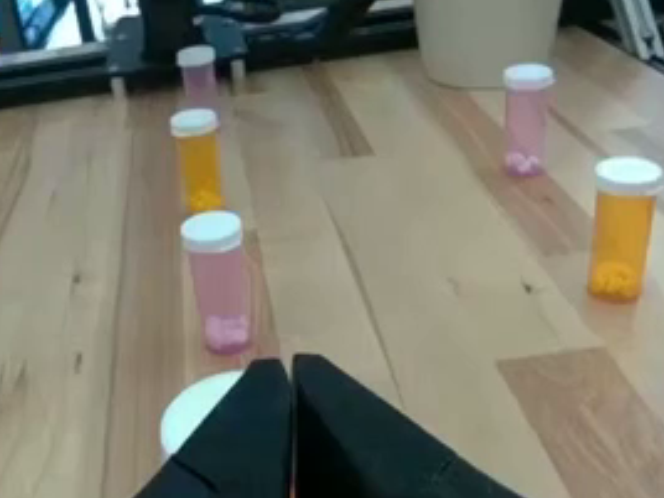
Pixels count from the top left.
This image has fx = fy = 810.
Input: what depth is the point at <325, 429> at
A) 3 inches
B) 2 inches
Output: A
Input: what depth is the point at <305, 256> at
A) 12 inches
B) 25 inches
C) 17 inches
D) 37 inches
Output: C
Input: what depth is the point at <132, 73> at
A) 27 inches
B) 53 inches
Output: A
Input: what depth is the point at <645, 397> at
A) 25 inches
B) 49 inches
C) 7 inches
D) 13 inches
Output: D
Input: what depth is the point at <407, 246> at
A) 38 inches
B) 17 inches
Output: B
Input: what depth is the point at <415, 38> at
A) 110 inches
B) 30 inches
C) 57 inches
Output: B
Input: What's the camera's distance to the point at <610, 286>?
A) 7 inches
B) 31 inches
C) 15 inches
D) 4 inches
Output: C
